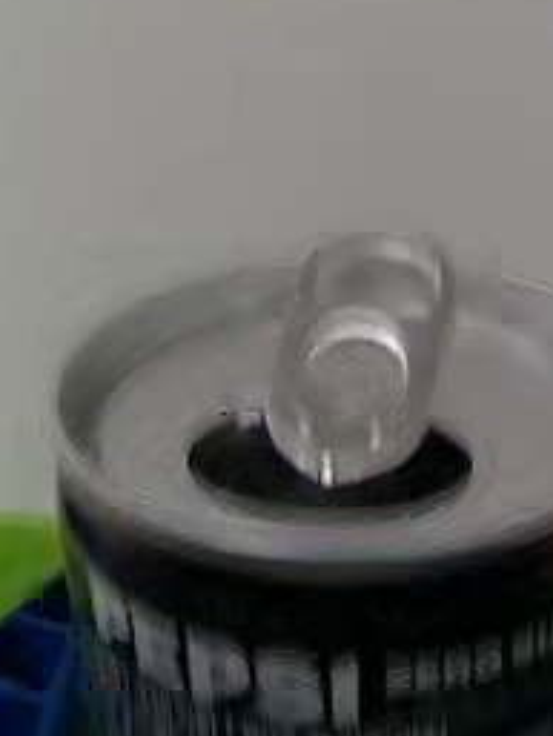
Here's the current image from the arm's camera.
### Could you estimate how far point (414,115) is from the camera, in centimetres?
22.5 centimetres

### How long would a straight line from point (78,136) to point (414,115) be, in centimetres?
8.2 centimetres

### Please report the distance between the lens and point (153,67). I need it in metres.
0.245 metres

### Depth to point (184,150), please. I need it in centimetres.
25.1 centimetres

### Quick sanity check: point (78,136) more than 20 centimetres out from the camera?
yes

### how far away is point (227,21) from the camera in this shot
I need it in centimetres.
23.3 centimetres

